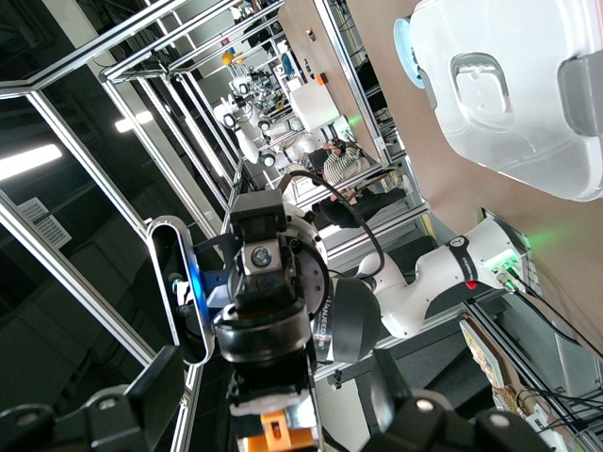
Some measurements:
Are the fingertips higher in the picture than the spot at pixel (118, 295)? No.
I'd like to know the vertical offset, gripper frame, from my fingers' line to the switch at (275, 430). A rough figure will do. Around 4 cm down, I think.
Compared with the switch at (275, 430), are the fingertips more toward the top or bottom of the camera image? The fingertips are closer to the top edge than the switch at (275, 430).
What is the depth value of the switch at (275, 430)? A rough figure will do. Approximately 18 cm.
